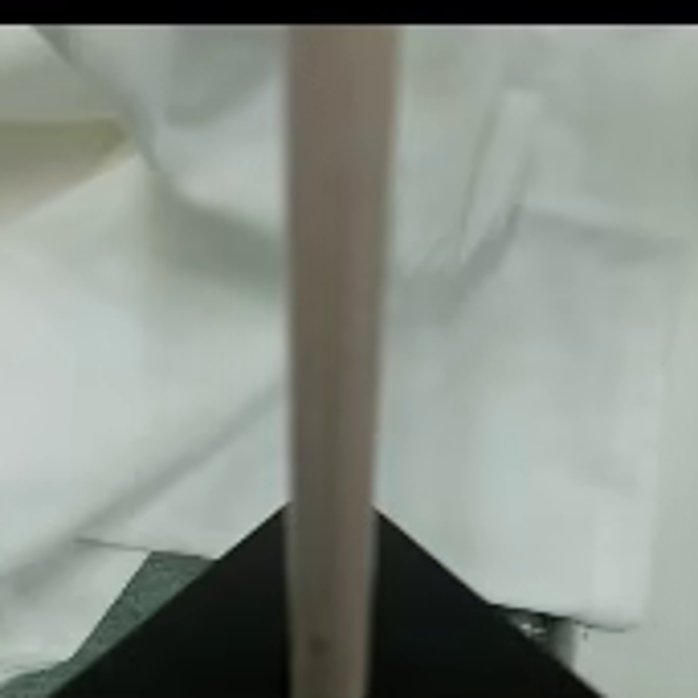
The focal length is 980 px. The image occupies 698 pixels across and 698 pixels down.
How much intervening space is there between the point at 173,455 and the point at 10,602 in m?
0.059

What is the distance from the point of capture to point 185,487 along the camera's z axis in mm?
280

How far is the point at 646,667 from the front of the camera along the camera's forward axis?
331 mm

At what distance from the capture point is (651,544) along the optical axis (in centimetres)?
33.4

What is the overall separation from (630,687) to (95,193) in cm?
23.4

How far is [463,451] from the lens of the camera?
31.1cm

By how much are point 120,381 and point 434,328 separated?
101 mm

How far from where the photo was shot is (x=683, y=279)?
347 mm

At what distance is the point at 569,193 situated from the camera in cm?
33.1

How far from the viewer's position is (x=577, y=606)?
1.053ft

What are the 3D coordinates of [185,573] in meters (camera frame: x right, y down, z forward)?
(-0.047, 0.065, 0.278)

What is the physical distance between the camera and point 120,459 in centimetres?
26.5

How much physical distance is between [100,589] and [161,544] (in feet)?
0.068

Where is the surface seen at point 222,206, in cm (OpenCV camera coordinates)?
(-3.6, -4.1, 28.2)

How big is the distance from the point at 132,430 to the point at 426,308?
10.0 centimetres

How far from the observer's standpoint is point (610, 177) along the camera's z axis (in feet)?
1.109

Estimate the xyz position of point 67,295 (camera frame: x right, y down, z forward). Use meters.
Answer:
(-0.077, -0.014, 0.264)

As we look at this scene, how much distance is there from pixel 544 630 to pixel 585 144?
0.162 m
